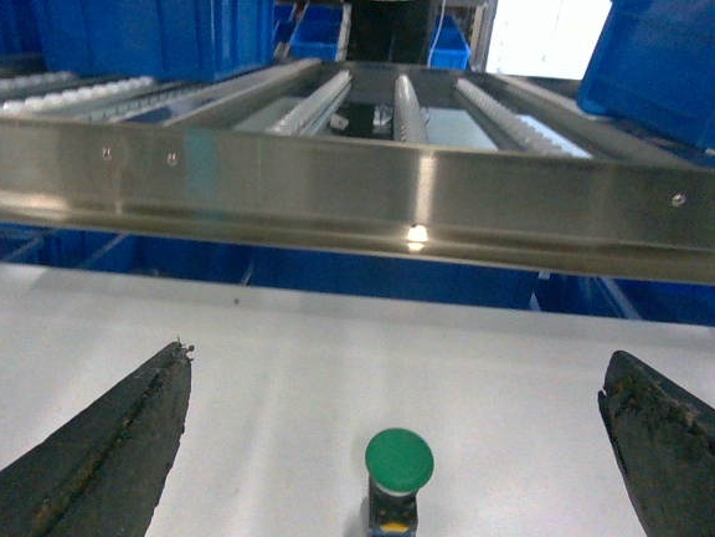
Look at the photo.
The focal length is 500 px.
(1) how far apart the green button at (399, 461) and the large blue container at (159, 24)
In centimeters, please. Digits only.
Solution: 86.2
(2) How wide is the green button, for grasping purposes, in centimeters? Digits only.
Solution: 3.5
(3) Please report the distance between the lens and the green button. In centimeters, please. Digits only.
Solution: 26.6
